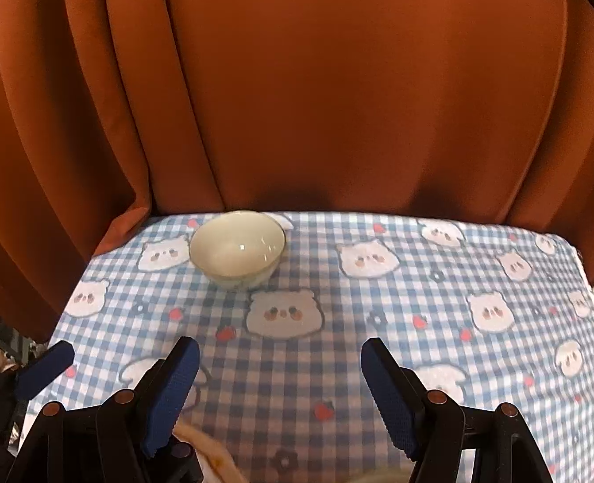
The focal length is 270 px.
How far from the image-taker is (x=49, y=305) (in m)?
0.557

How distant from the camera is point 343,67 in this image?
1.036ft

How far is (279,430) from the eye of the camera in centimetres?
23.8

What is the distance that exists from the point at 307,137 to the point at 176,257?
0.927 ft

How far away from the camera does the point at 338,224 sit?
483mm

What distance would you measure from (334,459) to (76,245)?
60.4 centimetres

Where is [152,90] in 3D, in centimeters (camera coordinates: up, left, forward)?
(21.7, 19.3, 29.8)

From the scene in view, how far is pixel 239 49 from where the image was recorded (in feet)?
0.950

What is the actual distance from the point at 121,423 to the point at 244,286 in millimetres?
265

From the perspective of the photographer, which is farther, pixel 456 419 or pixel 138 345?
pixel 138 345

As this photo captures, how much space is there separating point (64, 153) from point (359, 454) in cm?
63.5

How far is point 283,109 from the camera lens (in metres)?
0.362

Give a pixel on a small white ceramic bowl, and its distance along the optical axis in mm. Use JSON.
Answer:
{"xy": [237, 249], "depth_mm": 387}

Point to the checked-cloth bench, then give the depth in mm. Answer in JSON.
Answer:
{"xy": [325, 366], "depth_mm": 296}

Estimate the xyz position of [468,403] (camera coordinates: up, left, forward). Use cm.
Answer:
(-19.4, -22.2, 24.8)

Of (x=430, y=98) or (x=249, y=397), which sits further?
(x=430, y=98)

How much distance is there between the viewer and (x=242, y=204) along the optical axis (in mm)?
494

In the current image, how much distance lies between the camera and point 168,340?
31.0cm

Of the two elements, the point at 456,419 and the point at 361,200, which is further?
the point at 361,200
